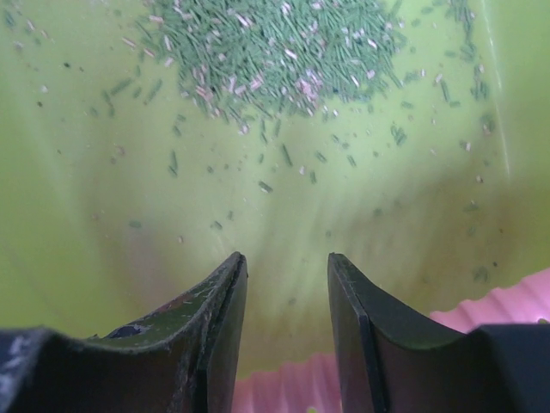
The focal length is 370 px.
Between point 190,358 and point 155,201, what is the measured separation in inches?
5.73

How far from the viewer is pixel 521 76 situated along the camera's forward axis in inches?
6.66

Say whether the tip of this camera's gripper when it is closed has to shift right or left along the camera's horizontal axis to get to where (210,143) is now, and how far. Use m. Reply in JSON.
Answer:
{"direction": "left", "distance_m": 0.039}

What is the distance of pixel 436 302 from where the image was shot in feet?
0.669

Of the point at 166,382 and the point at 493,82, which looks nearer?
the point at 166,382

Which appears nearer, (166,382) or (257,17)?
(166,382)

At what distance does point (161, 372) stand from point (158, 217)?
158 mm

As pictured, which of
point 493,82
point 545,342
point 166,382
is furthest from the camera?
point 493,82

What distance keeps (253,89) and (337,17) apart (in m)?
0.054

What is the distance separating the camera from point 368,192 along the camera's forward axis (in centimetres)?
19.6

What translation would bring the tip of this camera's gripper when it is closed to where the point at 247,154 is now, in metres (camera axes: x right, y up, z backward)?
(-0.020, 0.048, -0.046)

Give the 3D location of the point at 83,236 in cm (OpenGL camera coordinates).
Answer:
(-9.9, -1.5, -20.0)

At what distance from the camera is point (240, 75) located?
0.614ft

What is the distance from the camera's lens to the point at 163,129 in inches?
7.62

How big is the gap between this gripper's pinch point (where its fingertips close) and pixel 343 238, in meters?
0.061

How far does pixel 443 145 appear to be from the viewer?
189 millimetres

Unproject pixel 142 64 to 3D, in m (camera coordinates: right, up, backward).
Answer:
(-0.065, 0.070, -0.188)

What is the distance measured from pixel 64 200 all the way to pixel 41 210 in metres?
0.011

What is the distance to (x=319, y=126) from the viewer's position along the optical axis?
0.626 ft

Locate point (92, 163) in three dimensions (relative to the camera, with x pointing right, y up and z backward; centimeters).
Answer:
(-9.3, 2.2, -19.6)

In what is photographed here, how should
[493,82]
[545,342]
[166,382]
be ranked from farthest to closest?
1. [493,82]
2. [166,382]
3. [545,342]

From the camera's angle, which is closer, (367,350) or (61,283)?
(367,350)

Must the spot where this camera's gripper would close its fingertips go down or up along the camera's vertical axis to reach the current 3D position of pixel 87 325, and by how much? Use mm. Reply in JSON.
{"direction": "down", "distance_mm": 40}

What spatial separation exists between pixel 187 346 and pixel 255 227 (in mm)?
136

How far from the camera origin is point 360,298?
0.308ft

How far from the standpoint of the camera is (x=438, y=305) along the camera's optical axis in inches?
8.03

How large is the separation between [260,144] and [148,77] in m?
0.065
